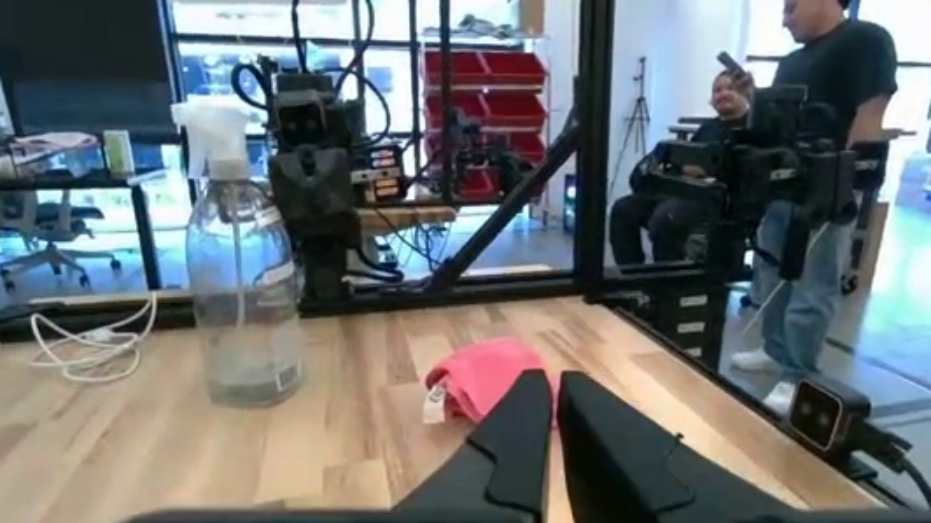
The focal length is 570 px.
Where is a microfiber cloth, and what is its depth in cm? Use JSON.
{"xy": [476, 375], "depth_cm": 47.2}
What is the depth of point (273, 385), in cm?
52.5
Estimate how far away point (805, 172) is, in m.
0.78
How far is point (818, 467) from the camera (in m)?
0.42
